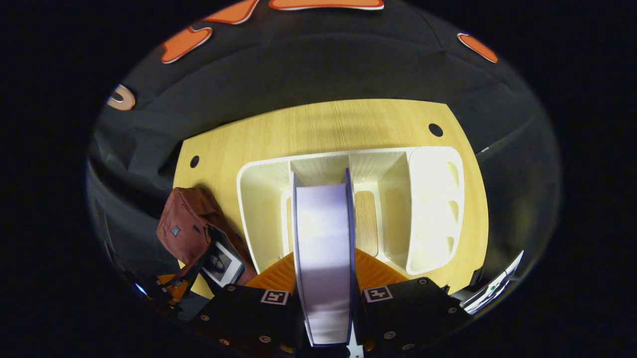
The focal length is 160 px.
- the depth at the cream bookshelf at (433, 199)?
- 18 centimetres
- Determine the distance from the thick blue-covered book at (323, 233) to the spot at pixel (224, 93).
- 41 centimetres
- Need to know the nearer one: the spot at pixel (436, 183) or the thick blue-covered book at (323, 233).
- the thick blue-covered book at (323, 233)
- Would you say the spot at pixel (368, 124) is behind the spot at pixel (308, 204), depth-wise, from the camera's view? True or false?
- true
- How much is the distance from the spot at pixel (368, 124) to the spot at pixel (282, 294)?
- 48 centimetres
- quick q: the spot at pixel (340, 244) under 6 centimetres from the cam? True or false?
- false
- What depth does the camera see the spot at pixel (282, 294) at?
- 7 centimetres
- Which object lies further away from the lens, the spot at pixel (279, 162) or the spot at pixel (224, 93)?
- the spot at pixel (224, 93)
